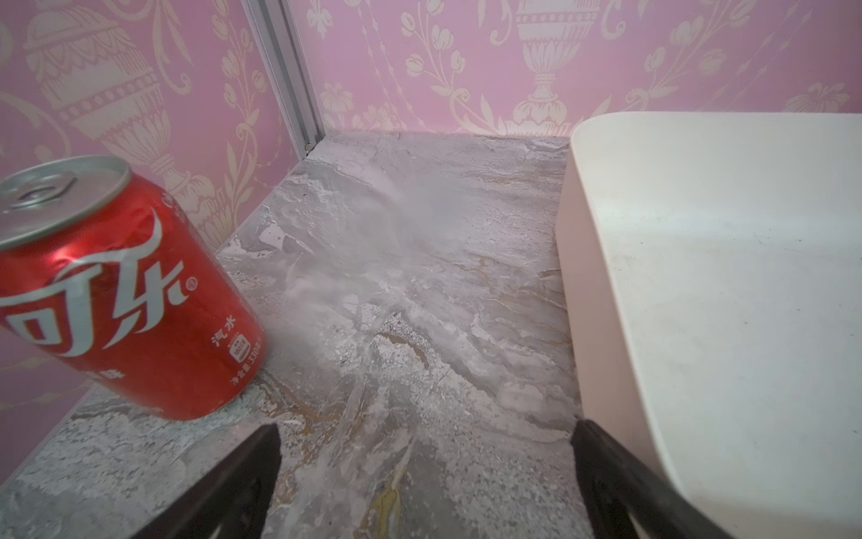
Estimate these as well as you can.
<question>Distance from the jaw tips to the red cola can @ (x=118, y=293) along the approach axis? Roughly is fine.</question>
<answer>0.03m</answer>
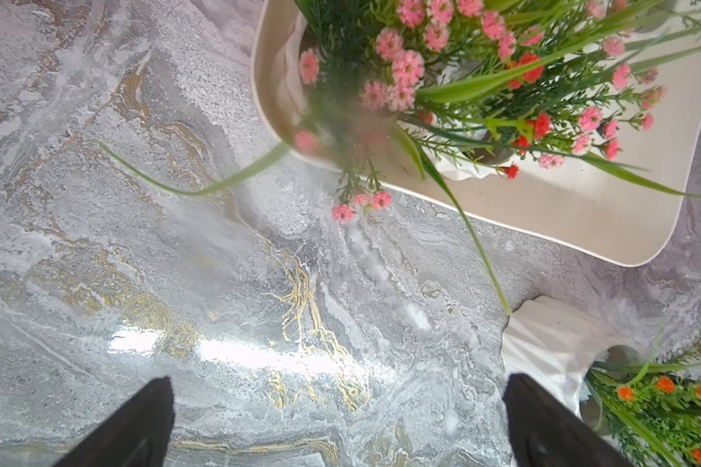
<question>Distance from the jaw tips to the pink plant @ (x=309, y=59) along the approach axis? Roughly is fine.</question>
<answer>0.08m</answer>
